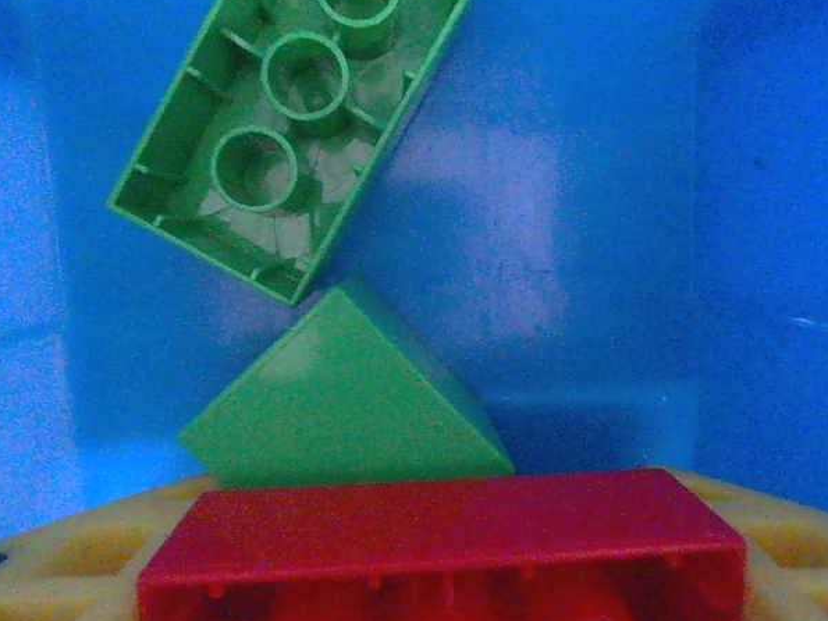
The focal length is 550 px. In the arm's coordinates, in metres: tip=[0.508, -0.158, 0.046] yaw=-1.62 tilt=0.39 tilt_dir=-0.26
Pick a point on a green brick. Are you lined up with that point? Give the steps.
Green brick: at (345, 403)
Spot straight below the gripper: (445, 498)
Gap right in the image ≈ -0.015 m
Gap up in the image ≈ 0.020 m
Image right, in the arm's axes = (cos(yaw), sin(yaw)) = (cos(-1.62), sin(-1.62)) = (-0.049, -0.999)
Image up, in the arm's axes = (-sin(yaw), cos(yaw)) = (0.999, -0.049)
Move = gap right * image right + gap up * image up = -0.015 * (-0.049, -0.999) + 0.020 * (0.999, -0.049) = (0.021, 0.014) m
New position = tip + move = (0.508, -0.158) + (0.021, 0.014) = (0.529, -0.144) m
Length of the move = sqrt(0.021^2 + 0.014^2) = 0.025 m
Lined up (within 0.02 m)? 0.025 >= 0.02, so no
